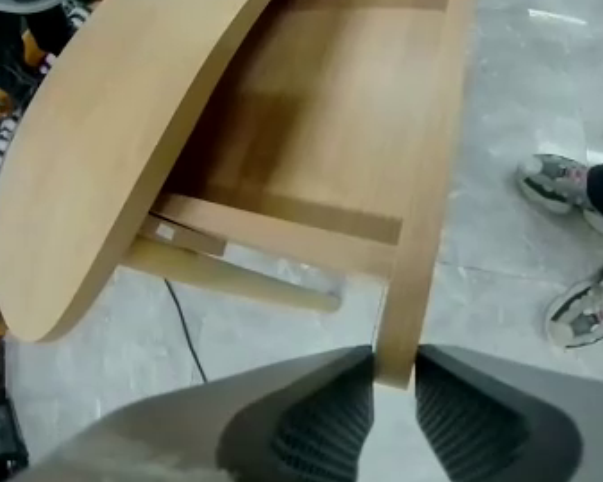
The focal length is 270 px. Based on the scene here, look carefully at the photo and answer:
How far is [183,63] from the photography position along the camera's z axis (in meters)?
0.146

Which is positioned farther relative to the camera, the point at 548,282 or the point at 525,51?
the point at 525,51

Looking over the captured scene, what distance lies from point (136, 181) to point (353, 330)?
0.467 metres

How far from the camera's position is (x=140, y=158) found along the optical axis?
0.449 feet

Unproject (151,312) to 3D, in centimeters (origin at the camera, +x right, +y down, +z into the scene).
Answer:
(-41.0, 19.4, 73.2)

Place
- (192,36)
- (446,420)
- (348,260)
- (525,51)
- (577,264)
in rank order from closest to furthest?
(446,420), (348,260), (192,36), (577,264), (525,51)

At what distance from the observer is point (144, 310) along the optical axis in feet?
2.442

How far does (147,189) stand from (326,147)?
12.3 cm

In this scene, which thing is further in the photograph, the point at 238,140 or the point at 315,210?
the point at 238,140

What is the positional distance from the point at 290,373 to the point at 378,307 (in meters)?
0.448

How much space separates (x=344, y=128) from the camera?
0.197m

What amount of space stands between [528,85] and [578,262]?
0.452 meters

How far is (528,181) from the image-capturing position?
38.2 centimetres

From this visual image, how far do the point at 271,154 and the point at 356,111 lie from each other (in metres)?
0.077

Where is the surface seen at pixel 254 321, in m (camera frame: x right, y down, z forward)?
(-0.104, 0.174, 0.603)

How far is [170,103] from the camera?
0.139m

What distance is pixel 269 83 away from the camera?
23.7 cm

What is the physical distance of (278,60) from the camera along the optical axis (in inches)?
9.49

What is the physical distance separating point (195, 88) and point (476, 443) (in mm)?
200

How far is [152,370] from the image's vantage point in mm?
701

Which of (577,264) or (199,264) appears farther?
(577,264)

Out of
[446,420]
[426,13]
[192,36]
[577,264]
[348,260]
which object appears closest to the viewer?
[446,420]

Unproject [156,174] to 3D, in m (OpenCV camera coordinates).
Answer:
(-0.077, -0.033, 0.140)
